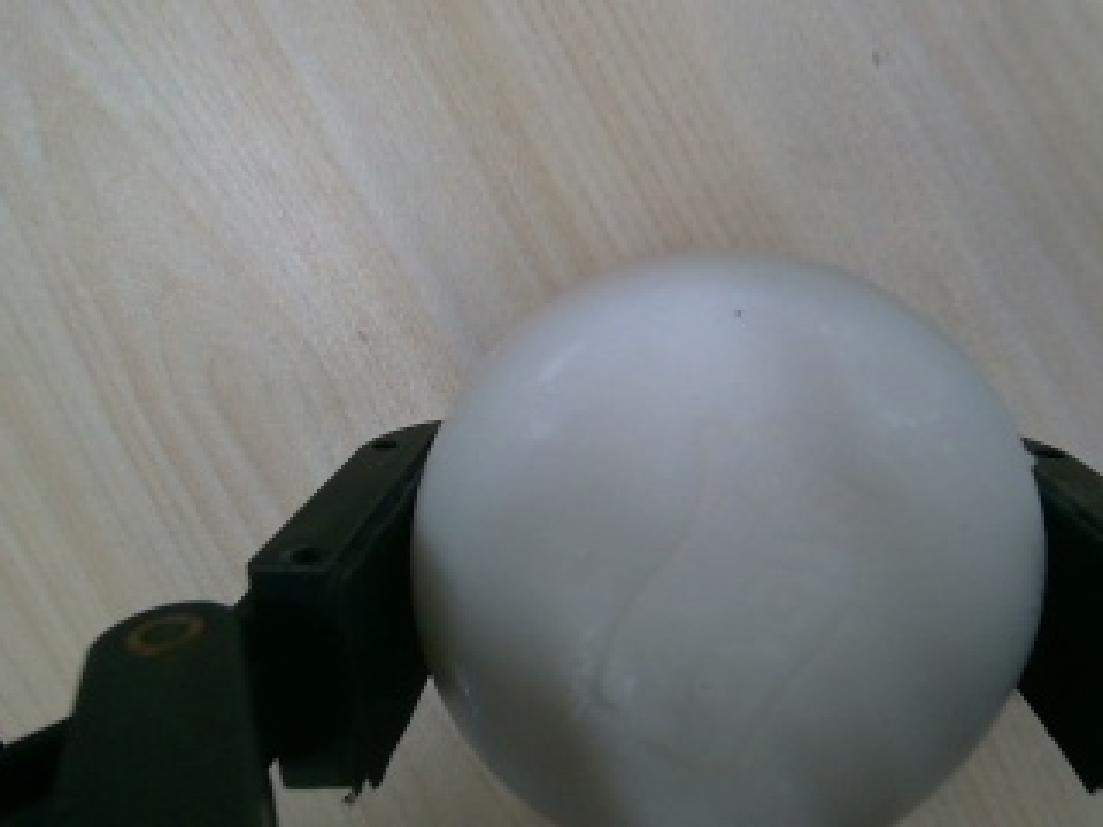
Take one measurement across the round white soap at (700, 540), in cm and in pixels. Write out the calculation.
Actual size ≈ 6.4 cm
Opposite edges: (415, 540), (1042, 540)
Apparent size = 1042 − 415 = 627 px
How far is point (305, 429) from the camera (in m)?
0.126
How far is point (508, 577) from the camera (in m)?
0.071
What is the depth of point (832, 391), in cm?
6.9
